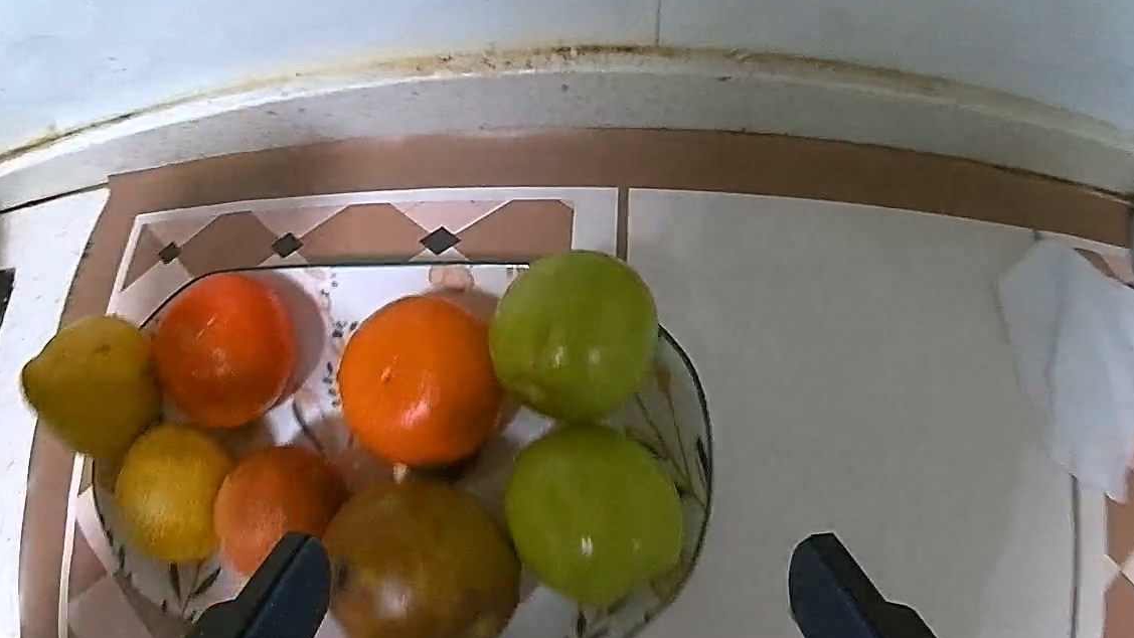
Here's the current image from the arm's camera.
Please give distance of the lemon at column 89, row 386 from the green fruit at column 575, row 323.
A: 11.8 centimeters
B: 19.1 centimeters
-> B
gripper aperture needed for the green fruit at column 575, row 323?
A: 2.7 centimeters
B: 9.3 centimeters
C: 17.2 centimeters
D: 5.0 centimeters
-> D
Quick one: depth of the lemon at column 89, row 386?
A: 11.3 centimeters
B: 19.4 centimeters
C: 33.4 centimeters
-> B
